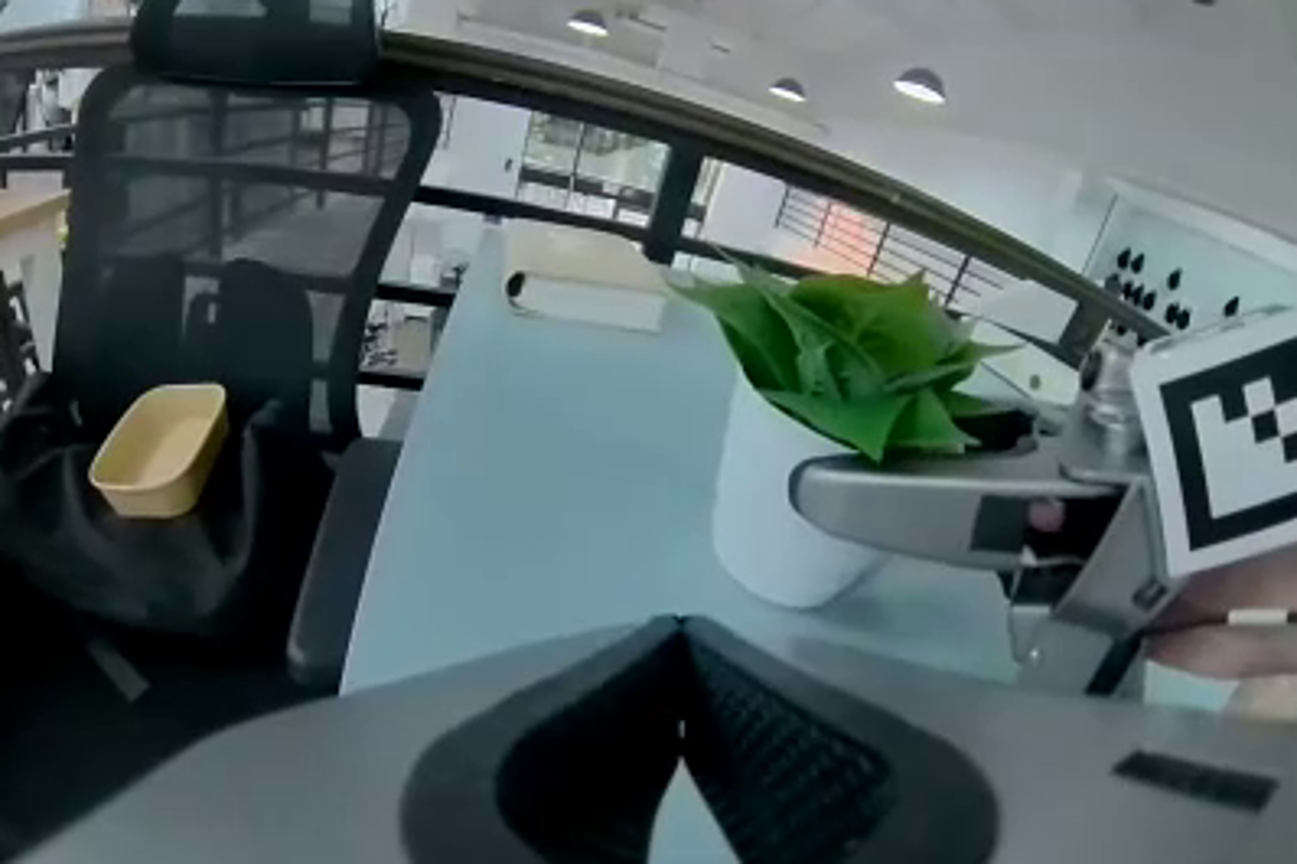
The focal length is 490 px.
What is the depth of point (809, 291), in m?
0.175
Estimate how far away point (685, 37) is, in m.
5.660
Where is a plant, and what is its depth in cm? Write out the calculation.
Position in the image: (868, 363)
Edges: (837, 440), (843, 274)
Size in the image = √((843 − 837)² + (440 − 274)²) = 166 px
True size ≈ 6.0 cm
Distance from the camera = focal length × true size ÷ size in the image = 490 × 6.0 ÷ 166 = 17.7 cm
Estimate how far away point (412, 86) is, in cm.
53.8
